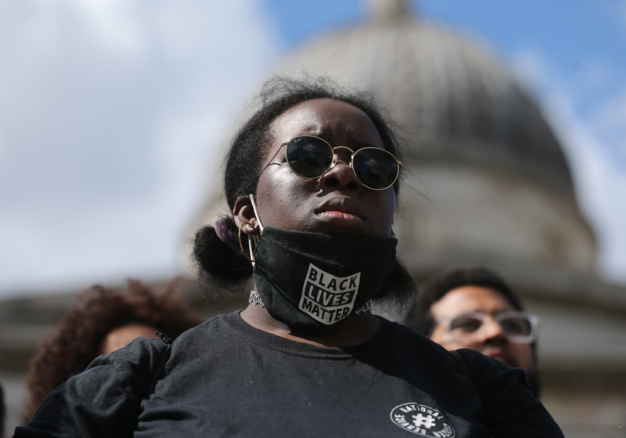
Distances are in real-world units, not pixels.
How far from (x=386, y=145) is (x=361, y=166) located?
0.38 meters

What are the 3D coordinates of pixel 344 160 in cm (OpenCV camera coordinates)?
(8, -14, 229)

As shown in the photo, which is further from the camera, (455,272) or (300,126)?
(455,272)

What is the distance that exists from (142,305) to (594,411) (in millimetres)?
14168

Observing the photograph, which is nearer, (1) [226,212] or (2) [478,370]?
(2) [478,370]

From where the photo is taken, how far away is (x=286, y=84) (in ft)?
9.59

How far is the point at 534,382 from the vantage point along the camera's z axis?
4.13 metres

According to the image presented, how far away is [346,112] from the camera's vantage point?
7.89 feet

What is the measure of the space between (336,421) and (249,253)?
2.01 ft

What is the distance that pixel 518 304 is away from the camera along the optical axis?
4547 mm

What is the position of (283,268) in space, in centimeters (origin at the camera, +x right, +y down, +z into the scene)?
(-7, 12, 222)

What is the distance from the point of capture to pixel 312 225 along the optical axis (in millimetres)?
2195

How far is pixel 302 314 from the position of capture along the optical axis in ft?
7.27

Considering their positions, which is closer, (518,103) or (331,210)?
(331,210)

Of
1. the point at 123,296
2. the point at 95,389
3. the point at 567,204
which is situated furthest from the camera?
the point at 567,204

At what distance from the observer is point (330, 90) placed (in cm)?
289

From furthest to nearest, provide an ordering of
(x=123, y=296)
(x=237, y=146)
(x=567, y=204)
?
(x=567, y=204)
(x=123, y=296)
(x=237, y=146)

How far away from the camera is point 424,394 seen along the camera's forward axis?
2100 mm

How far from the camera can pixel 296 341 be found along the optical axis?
7.16 ft

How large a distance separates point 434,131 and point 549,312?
39.6ft

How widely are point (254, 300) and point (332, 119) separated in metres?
0.49

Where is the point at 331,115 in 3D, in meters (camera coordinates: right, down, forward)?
(0.05, -0.26, 2.38)

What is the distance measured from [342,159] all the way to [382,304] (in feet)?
2.18
